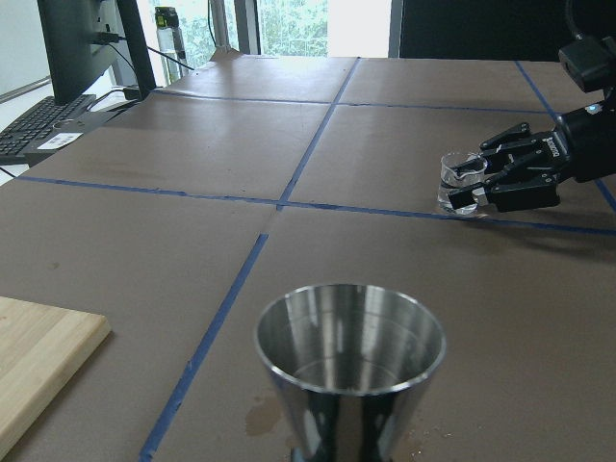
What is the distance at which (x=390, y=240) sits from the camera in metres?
0.493

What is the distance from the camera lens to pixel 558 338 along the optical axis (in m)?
0.368

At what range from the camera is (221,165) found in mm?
668

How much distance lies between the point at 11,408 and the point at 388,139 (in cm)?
60.9

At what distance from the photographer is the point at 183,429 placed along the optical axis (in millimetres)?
308

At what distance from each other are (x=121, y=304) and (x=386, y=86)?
771mm

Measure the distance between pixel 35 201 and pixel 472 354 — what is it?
0.555 m

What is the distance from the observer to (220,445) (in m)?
0.298

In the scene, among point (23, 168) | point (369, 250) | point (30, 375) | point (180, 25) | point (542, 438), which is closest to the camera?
point (542, 438)

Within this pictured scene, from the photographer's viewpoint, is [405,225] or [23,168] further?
[23,168]

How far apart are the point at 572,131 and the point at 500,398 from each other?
0.287 metres

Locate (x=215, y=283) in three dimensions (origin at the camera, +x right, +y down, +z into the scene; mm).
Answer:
(-91, 49, 438)

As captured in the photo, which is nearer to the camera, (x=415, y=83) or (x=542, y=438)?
(x=542, y=438)

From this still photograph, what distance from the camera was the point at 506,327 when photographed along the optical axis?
37.9 cm

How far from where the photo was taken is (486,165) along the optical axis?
20.12 inches

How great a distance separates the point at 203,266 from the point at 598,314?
1.214 feet

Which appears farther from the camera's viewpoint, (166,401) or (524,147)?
(524,147)

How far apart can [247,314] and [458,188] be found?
27.9cm

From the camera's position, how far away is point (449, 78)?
1.021 meters

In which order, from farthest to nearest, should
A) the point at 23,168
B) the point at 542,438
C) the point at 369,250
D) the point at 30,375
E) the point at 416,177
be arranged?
the point at 23,168, the point at 416,177, the point at 369,250, the point at 30,375, the point at 542,438

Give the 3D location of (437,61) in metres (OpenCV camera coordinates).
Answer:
(0.335, -0.449, 1.164)

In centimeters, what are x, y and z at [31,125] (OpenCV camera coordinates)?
(-66.0, -25.7, 106.1)

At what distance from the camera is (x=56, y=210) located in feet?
1.856
